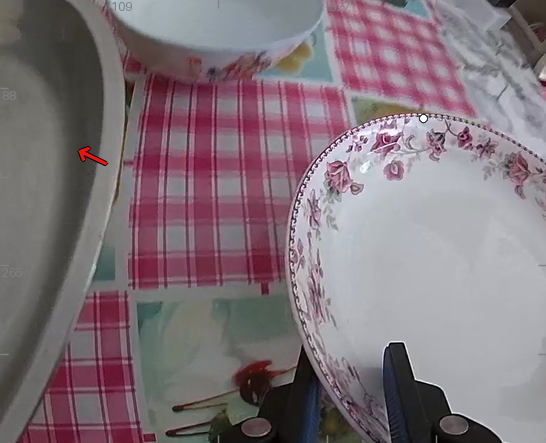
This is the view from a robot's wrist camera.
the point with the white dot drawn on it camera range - 165 millimetres
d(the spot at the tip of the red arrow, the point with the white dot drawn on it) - 149 millimetres
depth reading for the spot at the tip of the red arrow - 127 millimetres
